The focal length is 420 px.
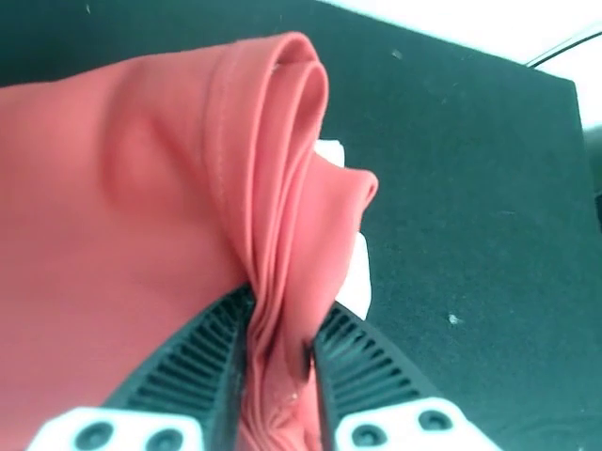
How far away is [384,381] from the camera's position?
88mm

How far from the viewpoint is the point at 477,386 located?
0.29m

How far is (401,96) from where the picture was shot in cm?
30.3

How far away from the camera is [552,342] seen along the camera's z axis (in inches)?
12.53

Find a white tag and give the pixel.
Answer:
(353, 272)

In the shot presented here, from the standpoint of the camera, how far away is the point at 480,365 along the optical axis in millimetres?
293

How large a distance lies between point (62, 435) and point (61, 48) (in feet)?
0.74

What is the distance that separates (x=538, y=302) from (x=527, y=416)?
0.08 metres

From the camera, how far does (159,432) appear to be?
0.07 metres

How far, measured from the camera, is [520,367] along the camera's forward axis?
305mm

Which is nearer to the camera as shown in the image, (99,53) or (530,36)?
(99,53)

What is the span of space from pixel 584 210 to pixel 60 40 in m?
0.39

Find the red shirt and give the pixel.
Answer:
[123, 208]

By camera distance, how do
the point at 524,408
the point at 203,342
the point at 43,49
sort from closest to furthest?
the point at 203,342 < the point at 43,49 < the point at 524,408

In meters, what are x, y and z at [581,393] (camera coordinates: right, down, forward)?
(0.204, 0.127, 0.321)

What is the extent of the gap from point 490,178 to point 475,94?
0.07m

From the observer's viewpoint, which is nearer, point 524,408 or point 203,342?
point 203,342

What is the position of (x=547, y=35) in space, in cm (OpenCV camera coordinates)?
(20.4, -16.5, 36.7)

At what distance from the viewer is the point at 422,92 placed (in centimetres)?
31.0
